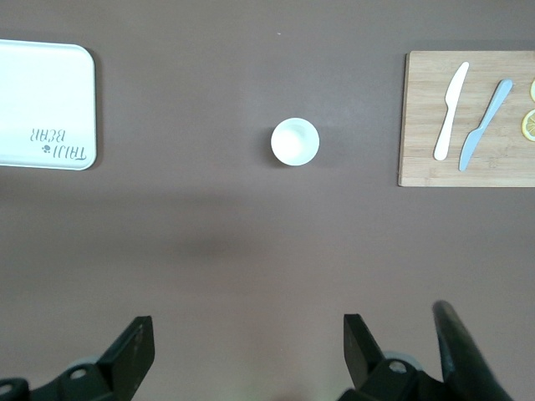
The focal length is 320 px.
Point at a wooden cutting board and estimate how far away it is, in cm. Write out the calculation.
Position in the image: (502, 162)
Edges: (466, 52), (466, 185)
Size in pixels = 185 - 52 = 133 px
Physical size ≈ 23.6 cm
Distance = focal length × physical size / size in pixels = 320 × 23.6 / 133 = 56.8 cm
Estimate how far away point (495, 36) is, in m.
0.567
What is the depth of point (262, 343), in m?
0.662
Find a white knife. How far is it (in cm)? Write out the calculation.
Position in the image: (456, 85)
Edges: (437, 160), (460, 65)
Size in pixels = √((460 - 437)² + (160 - 65)²) = 98 px
Physical size ≈ 16.7 cm
Distance = focal length × physical size / size in pixels = 320 × 16.7 / 98 = 54.5 cm
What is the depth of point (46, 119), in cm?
59.3
